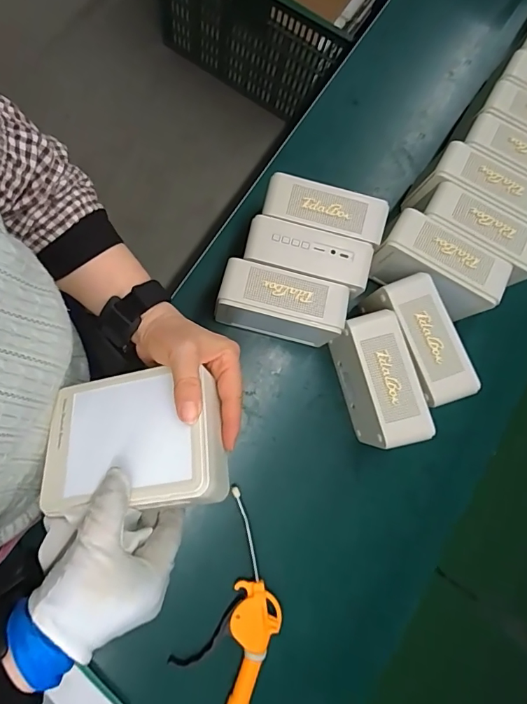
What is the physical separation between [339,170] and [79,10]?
1.69 m

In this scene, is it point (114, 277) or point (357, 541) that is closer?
point (114, 277)

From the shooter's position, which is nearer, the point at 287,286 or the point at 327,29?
the point at 287,286

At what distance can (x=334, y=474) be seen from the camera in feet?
1.85

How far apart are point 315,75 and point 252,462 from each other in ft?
3.84

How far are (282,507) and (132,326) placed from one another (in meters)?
0.30

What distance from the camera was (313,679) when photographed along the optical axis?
1.756 ft

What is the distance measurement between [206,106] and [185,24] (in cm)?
26.0

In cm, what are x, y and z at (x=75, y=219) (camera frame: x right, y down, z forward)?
(-15.4, -10.9, 33.7)

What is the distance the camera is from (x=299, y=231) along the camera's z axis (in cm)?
47.9

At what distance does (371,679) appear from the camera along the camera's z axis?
539 millimetres

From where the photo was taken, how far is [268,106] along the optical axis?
4.615 ft

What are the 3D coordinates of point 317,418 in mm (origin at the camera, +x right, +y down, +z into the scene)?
(63, 78, 570)

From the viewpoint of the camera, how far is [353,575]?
55.2 centimetres

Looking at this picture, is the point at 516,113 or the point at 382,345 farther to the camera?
the point at 516,113

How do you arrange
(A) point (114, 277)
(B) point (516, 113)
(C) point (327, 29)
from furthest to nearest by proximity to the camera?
(C) point (327, 29)
(B) point (516, 113)
(A) point (114, 277)

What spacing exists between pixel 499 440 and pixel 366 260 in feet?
0.92

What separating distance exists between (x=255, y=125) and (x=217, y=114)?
154mm

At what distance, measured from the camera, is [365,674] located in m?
0.54

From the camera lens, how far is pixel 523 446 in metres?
0.57

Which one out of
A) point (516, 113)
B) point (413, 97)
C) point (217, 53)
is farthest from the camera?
point (217, 53)

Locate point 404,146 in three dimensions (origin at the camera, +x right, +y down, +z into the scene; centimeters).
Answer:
(20.0, -30.0, 62.7)

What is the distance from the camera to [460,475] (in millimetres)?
582
